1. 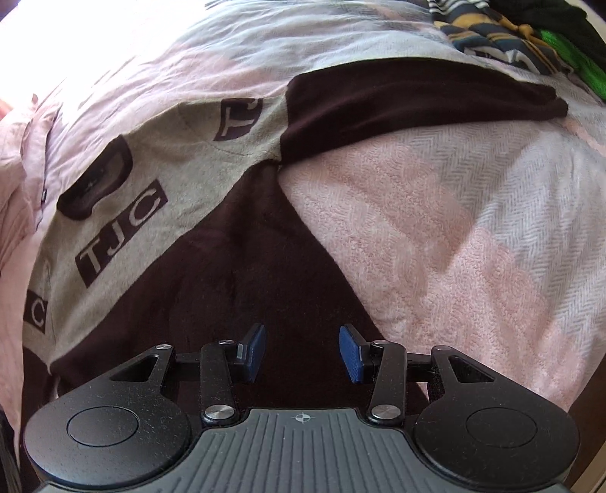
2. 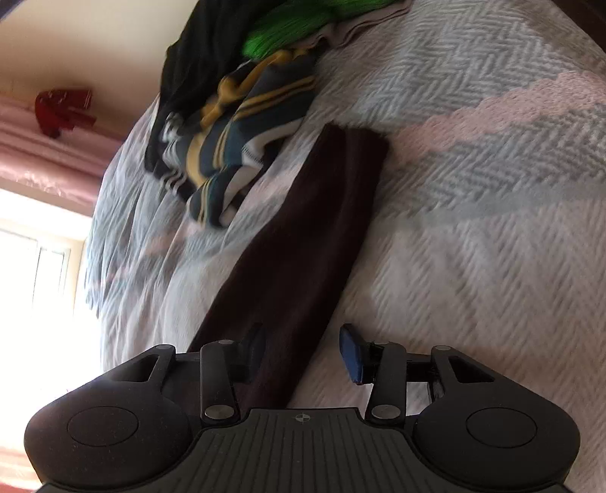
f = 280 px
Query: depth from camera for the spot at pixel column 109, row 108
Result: ~139.2 centimeters
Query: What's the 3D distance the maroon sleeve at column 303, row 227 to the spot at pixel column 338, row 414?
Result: ~12.8 centimeters
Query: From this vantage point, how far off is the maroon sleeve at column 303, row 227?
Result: ~17.4 centimeters
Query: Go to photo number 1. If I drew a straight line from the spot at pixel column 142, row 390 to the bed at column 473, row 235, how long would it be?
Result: ~22.3 centimeters
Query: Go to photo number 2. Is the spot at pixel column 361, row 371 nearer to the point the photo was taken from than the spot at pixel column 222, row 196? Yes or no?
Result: Yes
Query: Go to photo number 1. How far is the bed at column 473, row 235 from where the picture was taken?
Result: ~18.7 centimeters
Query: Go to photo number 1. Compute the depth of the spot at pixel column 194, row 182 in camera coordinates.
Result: ~27.2 centimeters
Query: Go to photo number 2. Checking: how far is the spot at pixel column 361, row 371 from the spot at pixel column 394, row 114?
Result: ~14.3 centimeters
